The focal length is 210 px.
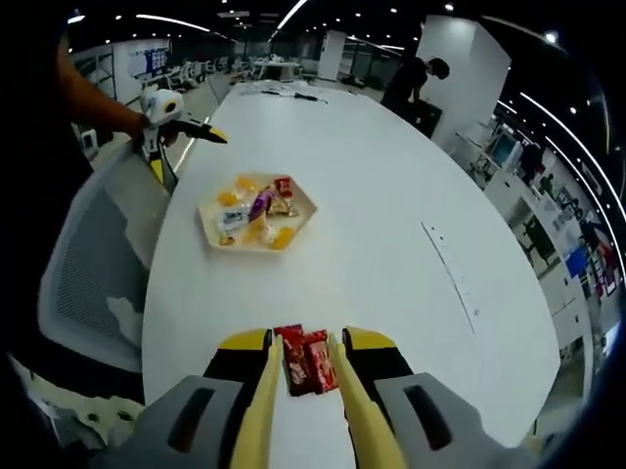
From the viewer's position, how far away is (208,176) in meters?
0.440

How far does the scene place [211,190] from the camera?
0.412 meters

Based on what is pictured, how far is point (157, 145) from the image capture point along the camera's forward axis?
27.8 centimetres

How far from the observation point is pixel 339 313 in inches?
11.42

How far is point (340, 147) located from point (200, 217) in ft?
1.638

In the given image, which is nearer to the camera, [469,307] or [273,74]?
[469,307]

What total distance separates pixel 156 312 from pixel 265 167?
40.6 centimetres

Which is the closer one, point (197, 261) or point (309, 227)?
point (197, 261)

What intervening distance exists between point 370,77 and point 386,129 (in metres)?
5.790

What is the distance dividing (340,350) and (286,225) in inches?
11.87

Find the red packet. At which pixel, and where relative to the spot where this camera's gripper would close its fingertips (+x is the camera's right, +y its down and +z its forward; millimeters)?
[303, 364], offset (-18, 102, 95)

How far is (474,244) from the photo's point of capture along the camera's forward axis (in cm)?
45.5

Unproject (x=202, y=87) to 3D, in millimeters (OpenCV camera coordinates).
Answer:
(-3177, -4528, 4317)

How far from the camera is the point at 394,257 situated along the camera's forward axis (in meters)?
0.375

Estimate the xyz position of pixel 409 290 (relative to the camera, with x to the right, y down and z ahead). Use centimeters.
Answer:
(17.9, 9.3, 33.1)

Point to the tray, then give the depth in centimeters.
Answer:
[305,206], 39.2 centimeters

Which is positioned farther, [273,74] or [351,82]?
[351,82]

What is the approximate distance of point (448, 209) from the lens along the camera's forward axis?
1.749ft

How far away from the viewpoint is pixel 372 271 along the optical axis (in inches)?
13.66
